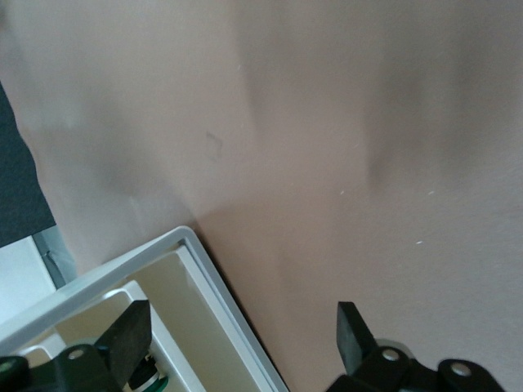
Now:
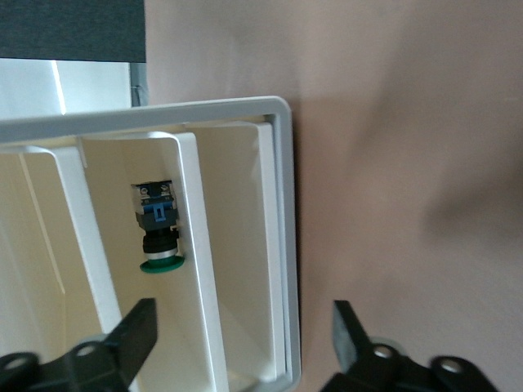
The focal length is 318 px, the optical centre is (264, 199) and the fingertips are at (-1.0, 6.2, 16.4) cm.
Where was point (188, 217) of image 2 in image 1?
[156, 340]
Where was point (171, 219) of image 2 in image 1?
[143, 350]
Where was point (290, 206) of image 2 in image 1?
[225, 291]
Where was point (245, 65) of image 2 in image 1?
[149, 212]
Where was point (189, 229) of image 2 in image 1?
[161, 351]
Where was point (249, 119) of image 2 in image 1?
[168, 249]
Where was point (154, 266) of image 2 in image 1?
out of view
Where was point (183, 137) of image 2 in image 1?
[128, 286]
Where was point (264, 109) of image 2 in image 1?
[175, 238]
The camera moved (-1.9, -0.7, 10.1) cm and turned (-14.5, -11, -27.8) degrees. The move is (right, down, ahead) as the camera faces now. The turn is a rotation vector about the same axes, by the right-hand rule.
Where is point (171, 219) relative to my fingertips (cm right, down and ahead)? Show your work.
Same point in image 1: (143, 350)
Lens distortion: small, but the shift is too small to rely on once the turn is undone
Estimated depth ≈ 27.9 cm
Right of the camera = (x - centre x) * depth / focal length = (171 - 264) * 27.9 / 318 = -8.2 cm
Down from the camera = (y - centre y) * depth / focal length = (219 - 199) * 27.9 / 318 = 1.8 cm
Offset = (right, down, depth) - fingertips = (-8.2, 1.8, 27.9) - (-1.0, 6.2, 16.4) = (-7.2, -4.4, 11.5) cm
If I closed now, would that point be between the fingertips? no
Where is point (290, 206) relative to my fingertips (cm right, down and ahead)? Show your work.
Same point in image 1: (225, 291)
Lens distortion: small
Without the rotation = (225, 291) rotated by (14.5, 11, 27.8) degrees = (267, 197)
Shift in x = 267 - 290 = -23 px
Pixels from centre = 267 - 264 = 3 px
Depth = (focal length * move right - pixels from centre * move ahead) / shift = (318 * (-1.9) - 3 * 10.1) / (-23) = (-604.2 - 30.3) / (-23) = -634.5 / (-23) = 27.6 cm
Right of the camera = (x - centre x) * depth / focal length = (290 - 264) * 27.6 / 318 = 2.3 cm
Down from the camera = (y - centre y) * depth / focal length = (206 - 199) * 27.6 / 318 = 0.6 cm
Offset = (right, down, depth) - fingertips = (2.3, 0.6, 27.6) - (-1.0, 6.2, 16.4) = (3.3, -5.6, 11.2) cm
If I closed now, would that point be between the fingertips? no
